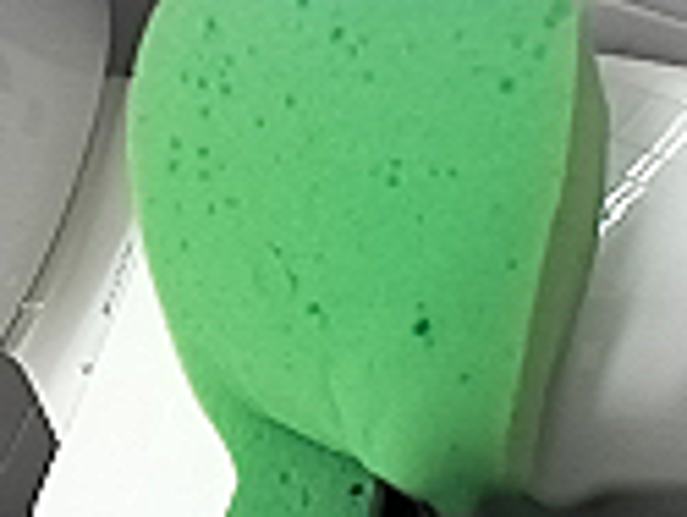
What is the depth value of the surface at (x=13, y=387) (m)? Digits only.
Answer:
0.618
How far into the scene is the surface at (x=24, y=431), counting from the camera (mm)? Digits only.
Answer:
673
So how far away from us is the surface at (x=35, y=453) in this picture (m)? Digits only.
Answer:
0.709
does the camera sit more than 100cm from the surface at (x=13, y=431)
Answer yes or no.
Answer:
No.
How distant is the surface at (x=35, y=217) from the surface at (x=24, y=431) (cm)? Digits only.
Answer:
53.4
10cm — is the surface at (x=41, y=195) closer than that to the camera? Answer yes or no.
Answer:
No.
